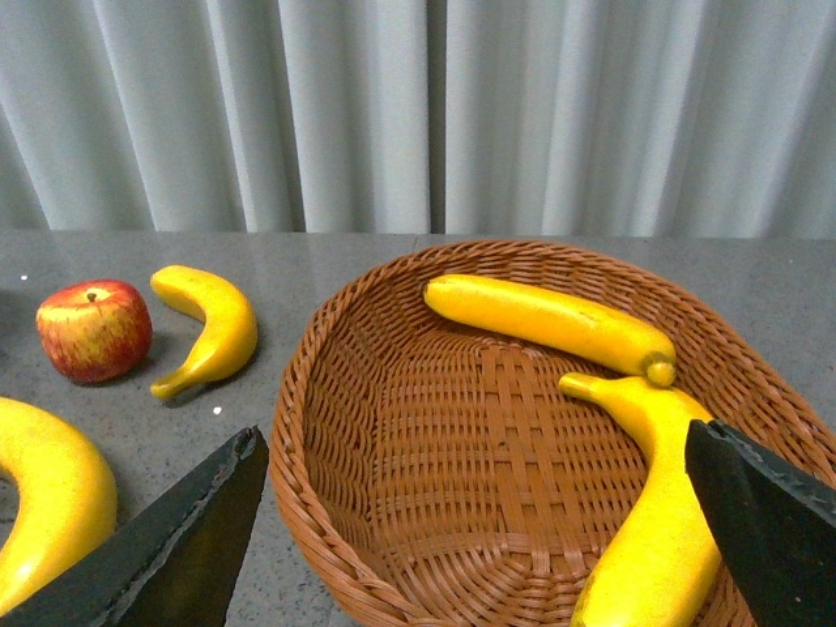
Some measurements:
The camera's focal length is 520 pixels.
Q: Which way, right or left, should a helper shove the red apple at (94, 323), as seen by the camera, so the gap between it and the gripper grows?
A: left
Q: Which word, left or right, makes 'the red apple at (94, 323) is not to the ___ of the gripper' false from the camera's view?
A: left
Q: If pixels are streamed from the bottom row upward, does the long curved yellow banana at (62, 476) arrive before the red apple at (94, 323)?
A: yes
